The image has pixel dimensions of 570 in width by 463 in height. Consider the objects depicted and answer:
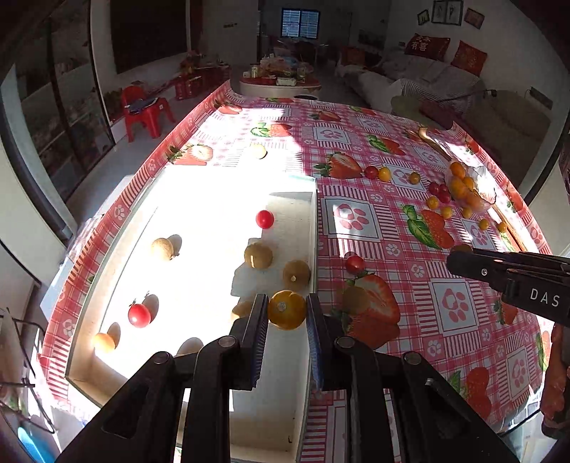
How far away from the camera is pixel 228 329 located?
0.571 ft

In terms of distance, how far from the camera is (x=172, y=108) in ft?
6.689

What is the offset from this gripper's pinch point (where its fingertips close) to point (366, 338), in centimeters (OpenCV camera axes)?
(7.3, 5.2, 4.9)

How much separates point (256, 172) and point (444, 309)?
28.1 centimetres

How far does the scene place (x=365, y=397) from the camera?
4.6 centimetres

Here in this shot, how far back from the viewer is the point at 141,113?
1338mm

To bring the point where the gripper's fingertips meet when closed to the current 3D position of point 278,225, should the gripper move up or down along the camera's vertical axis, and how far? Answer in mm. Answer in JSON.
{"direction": "up", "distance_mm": 56}

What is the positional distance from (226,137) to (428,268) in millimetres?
410

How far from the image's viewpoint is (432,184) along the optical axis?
1.032ft

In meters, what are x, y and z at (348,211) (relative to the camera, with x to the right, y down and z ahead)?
(0.079, -0.042, 0.276)

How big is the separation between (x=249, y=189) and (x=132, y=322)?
0.209 meters

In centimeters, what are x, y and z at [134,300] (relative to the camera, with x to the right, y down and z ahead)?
(-15.3, 5.7, 17.7)

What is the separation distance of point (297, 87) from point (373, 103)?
782 millimetres

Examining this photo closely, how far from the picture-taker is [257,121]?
17.47 inches

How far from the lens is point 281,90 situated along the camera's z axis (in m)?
1.406

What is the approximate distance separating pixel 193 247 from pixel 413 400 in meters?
0.229

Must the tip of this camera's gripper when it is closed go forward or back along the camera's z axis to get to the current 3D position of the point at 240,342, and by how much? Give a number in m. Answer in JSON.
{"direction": "back", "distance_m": 0.055}

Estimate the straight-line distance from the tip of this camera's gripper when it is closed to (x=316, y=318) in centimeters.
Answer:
4.2

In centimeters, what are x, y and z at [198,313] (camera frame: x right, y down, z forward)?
(-8.0, 6.3, 17.9)

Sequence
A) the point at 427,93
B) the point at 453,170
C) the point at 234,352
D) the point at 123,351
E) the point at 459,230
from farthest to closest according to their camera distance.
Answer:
the point at 427,93, the point at 453,170, the point at 459,230, the point at 123,351, the point at 234,352

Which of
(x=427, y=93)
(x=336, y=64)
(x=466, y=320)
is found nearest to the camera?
(x=466, y=320)

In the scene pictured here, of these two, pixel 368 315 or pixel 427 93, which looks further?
pixel 427 93

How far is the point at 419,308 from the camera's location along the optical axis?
198mm

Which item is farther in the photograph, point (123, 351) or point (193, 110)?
point (193, 110)

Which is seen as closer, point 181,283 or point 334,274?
point 181,283

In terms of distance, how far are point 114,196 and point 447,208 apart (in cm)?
159.9

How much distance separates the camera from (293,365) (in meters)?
0.161
